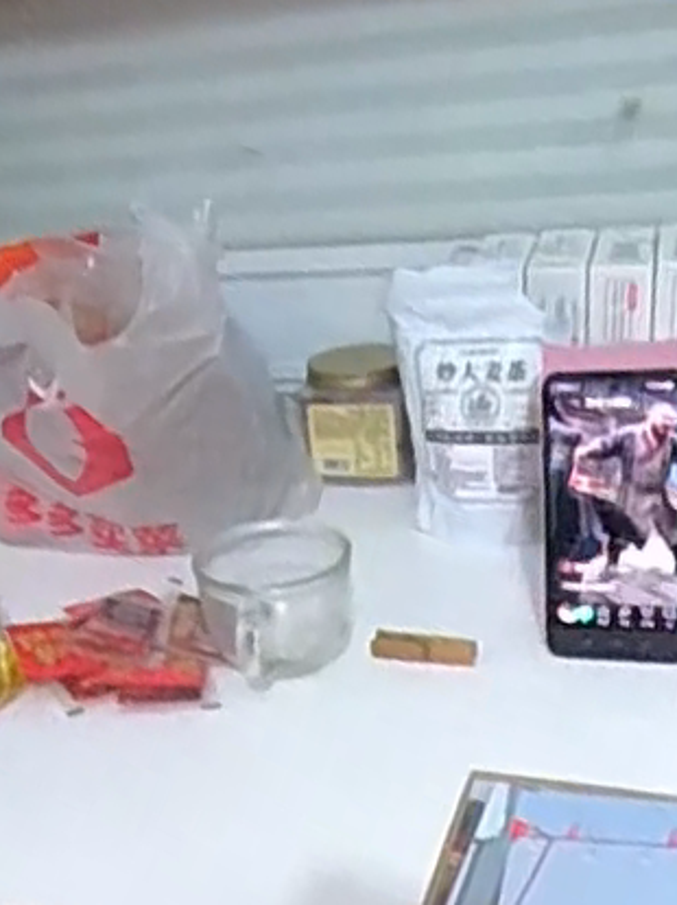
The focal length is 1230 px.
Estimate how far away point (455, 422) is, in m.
0.84
